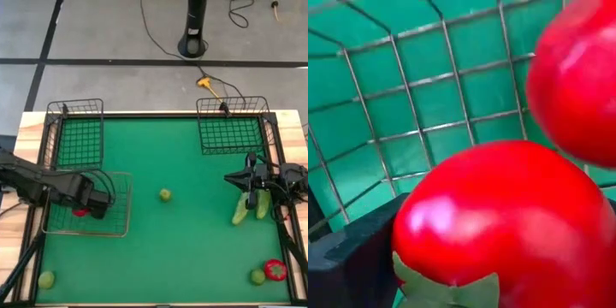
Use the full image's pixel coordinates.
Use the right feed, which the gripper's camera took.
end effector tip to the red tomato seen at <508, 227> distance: 5 cm
